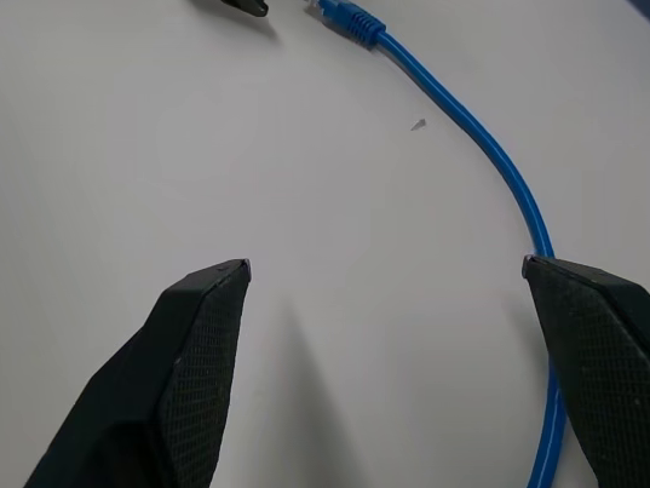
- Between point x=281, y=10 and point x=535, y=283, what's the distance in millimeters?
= 169
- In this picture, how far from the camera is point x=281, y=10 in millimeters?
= 210
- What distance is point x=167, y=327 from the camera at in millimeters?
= 71
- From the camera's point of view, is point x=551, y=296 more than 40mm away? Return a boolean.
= true
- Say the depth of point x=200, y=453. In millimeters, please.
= 71
